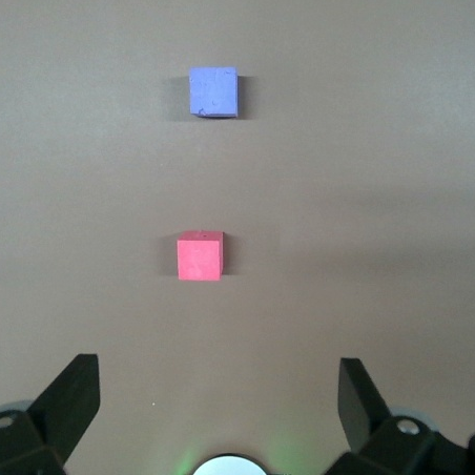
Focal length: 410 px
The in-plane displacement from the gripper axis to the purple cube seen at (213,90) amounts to 3.1 cm left and 20.8 cm up.
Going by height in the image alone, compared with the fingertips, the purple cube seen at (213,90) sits higher.
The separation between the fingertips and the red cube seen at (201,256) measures 41.8 cm.
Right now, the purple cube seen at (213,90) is 44.4 cm from the gripper tips.
